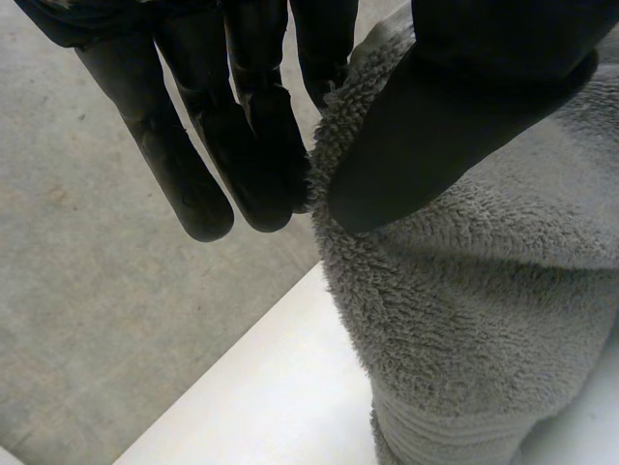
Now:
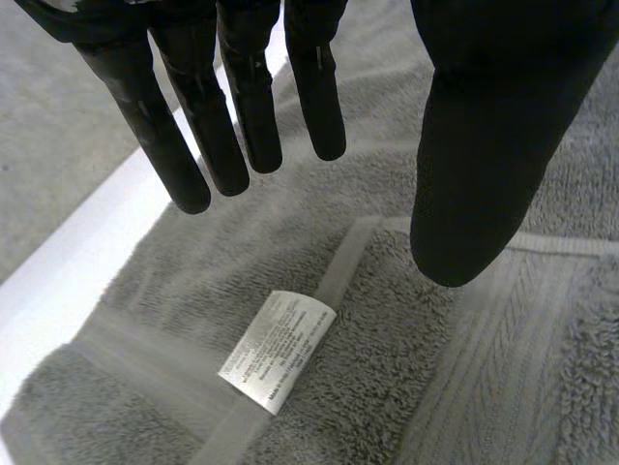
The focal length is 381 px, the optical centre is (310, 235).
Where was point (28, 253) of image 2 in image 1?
[202, 372]
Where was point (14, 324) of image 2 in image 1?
[192, 434]
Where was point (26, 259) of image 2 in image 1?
[200, 376]
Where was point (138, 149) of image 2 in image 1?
[288, 293]
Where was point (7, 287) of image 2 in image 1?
[186, 398]
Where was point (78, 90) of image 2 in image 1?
[252, 251]
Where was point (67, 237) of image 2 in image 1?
[231, 364]
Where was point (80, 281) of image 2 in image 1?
[242, 408]
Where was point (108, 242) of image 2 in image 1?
[264, 378]
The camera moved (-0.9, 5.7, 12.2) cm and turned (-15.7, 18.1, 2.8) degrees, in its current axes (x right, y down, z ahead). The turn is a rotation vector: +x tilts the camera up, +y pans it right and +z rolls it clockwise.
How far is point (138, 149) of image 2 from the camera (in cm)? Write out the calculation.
Match in image 1: (288, 293)
Lens distortion: small
Without the rotation = (288, 293) rotated by (15.7, -18.1, -2.8) degrees = (161, 192)
Disparity in y = 192 − 149 = 43 px
Pixels from centre = 192 − 235 = -43 px
Depth = (focal length × move down − pixels from centre × move ahead) / disparity = (381 × 5.7 − (-43) × 12.2) / 43 = (2171.7 − (-524.6)) / 43 = 2696.3 / 43 = 62.7 cm
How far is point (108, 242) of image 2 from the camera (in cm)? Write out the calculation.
Match in image 1: (264, 378)
Lens distortion: small
Without the rotation = (264, 378) rotated by (15.7, -18.1, -2.8) degrees = (144, 279)
Disparity in y = 279 − 242 = 37 px
Pixels from centre = 279 − 235 = 44 px
Depth = (focal length × move down − pixels from centre × move ahead) / disparity = (381 × 5.7 − 44 × 12.2) / 37 = (2171.7 − 536.8) / 37 = 1634.9 / 37 = 44.2 cm
